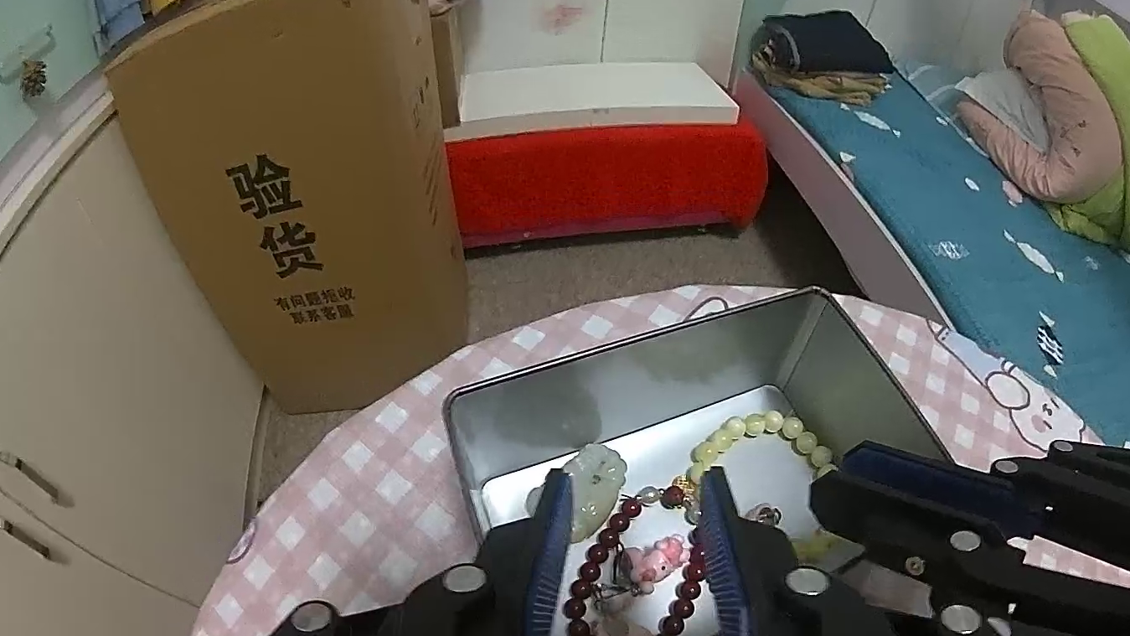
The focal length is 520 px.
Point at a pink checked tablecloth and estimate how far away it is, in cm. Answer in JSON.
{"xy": [345, 530], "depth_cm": 18.1}
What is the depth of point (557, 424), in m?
0.19
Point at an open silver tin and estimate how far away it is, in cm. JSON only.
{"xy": [638, 363], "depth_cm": 17.8}
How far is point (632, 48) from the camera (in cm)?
123.5
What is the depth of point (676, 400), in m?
0.21
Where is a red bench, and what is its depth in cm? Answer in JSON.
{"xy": [605, 178], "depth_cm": 115.1}
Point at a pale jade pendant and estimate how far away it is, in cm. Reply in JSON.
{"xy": [596, 484], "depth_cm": 19.8}
